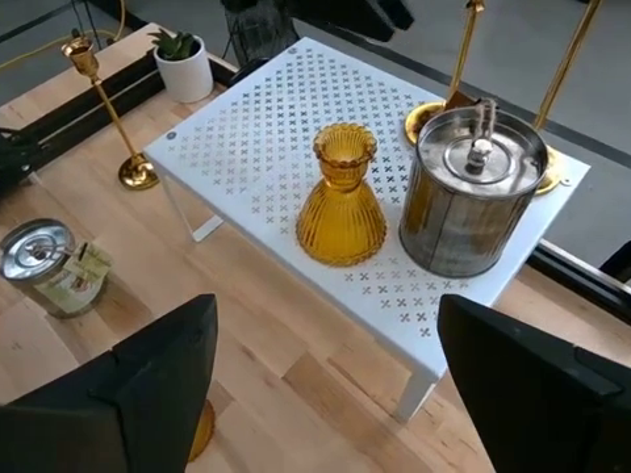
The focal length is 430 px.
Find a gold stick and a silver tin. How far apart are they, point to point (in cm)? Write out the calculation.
Gold stick: at (581, 30), depth ~ 25.4 cm
Silver tin: at (476, 179), depth ~ 24.6 cm
Difference in the image plane ~ 11.4 cm
Depth difference = 25.4 - 24.6 = 0.8 cm
Distance = sqrt(difference in the image plane**2 + depth difference**2) = sqrt(11.4**2 + 0.8**2) = 11.4 cm
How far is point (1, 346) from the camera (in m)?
0.467
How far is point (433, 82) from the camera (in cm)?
205.8
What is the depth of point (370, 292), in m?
0.301
